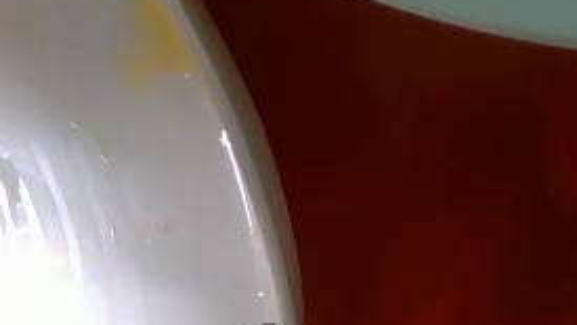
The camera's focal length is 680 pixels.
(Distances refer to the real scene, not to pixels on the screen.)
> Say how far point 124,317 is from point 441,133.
Straight-line distance, point 124,317 to point 441,133: 6.2 centimetres.
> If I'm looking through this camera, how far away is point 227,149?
Measured from the camera, point 227,149 is 10.1 centimetres away.
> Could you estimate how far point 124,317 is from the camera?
From the viewpoint of this photo, point 124,317 is 11.6 centimetres away.
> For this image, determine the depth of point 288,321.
Point 288,321 has a depth from the camera of 10.3 centimetres.
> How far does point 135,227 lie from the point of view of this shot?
The camera's distance to point 135,227 comes out to 11.0 centimetres.
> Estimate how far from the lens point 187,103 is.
Along the camera's viewing axis, point 187,103 is 10.1 centimetres out.
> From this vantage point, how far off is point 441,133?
Point 441,133 appears at a camera distance of 9.0 centimetres.
